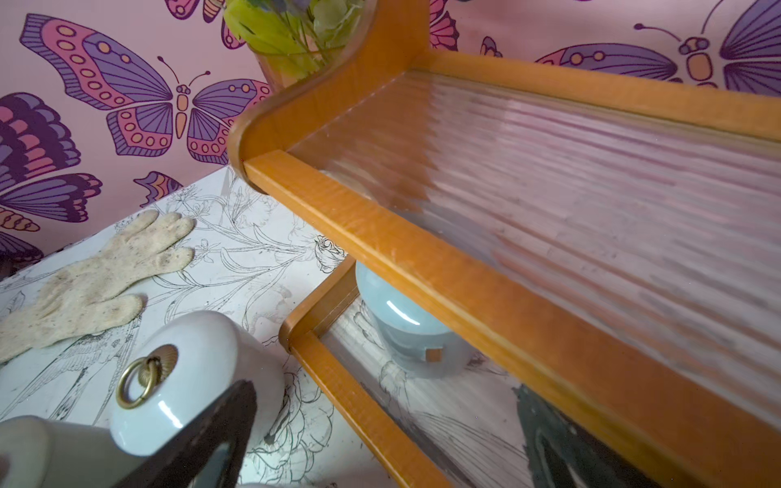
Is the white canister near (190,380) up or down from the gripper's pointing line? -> Move the gripper down.
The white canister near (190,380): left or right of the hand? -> Left!
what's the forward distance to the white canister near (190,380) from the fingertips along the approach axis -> 4.0 cm ahead.
